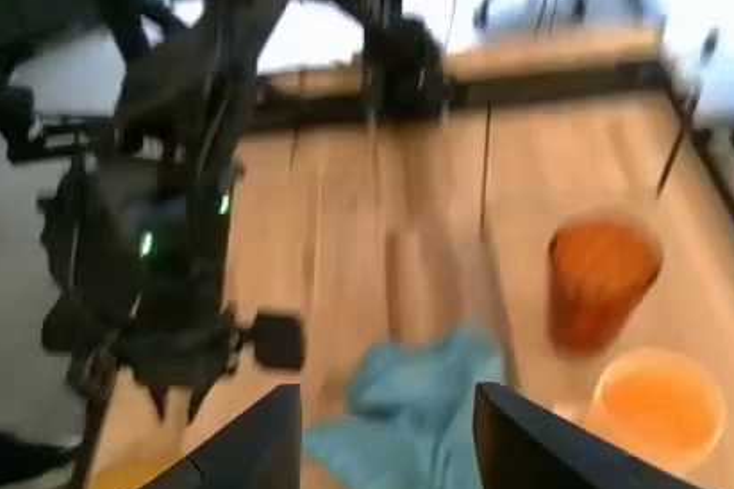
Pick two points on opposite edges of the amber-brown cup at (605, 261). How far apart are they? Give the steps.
Real span ≈ 12.2 cm
Endpoints: (605, 213), (605, 347)
Span in the image = 347 - 213 = 134 px
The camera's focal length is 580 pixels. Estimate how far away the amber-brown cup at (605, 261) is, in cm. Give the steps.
Depth = focal length * real span / span in the image = 580 * 12.2 / 134 = 52.8 cm
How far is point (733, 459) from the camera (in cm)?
48.9
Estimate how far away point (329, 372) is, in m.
0.634
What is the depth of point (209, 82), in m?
0.341
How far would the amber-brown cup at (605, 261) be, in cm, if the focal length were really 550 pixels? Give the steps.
Depth = focal length * real span / span in the image = 550 * 12.2 / 134 = 50.1 cm
